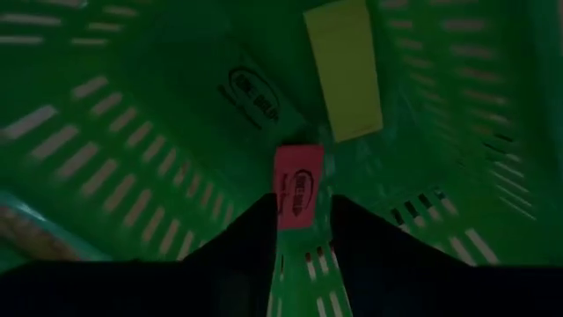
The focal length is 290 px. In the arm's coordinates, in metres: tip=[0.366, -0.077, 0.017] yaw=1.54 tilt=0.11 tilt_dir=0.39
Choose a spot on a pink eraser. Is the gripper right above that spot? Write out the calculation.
Pink eraser: pixel (297, 162)
Spot straight below the gripper: (305, 192)
Gap right in the image ≈ -0.003 m
Gap up in the image ≈ 0.014 m
Image right, in the arm's axes = (cos(yaw), sin(yaw)) = (cos(1.54), sin(1.54)) = (0.031, 1.000)
Image up, in the arm's axes = (-sin(yaw), cos(yaw)) = (-1.000, 0.031)
Move = gap right × image right + gap up × image up = -0.003 × (0.031, 1.000) + 0.014 × (-1.000, 0.031) = (-0.014, -0.003) m
Goal = tip + move = (0.366, -0.077) + (-0.014, -0.003) = (0.352, -0.080) m
Distance to move = √((-0.014)² + (-0.003)²) = 0.014 m
Lined up (within 0.02 m)? 0.014 < 0.02, so yes
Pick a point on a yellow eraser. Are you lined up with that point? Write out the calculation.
Yellow eraser: pixel (339, 26)
Spot straight below the gripper: (305, 192)
Gap right in the image ≈ 0.009 m
Gap up in the image ≈ 0.063 m
Image right, in the arm's axes = (cos(yaw), sin(yaw)) = (cos(1.54), sin(1.54)) = (0.031, 1.000)
Image up, in the arm's axes = (-sin(yaw), cos(yaw)) = (-1.000, 0.031)
Move = gap right × image right + gap up × image up = 0.009 × (0.031, 1.000) + 0.063 × (-1.000, 0.031) = (-0.063, 0.011) m
Goal = tip + move = (0.366, -0.077) + (-0.063, 0.011) = (0.303, -0.066) m
Distance to move = √((-0.063)² + 0.011²) = 0.064 m
Lined up (within 0.02 m)? 0.064 ≥ 0.02, so no
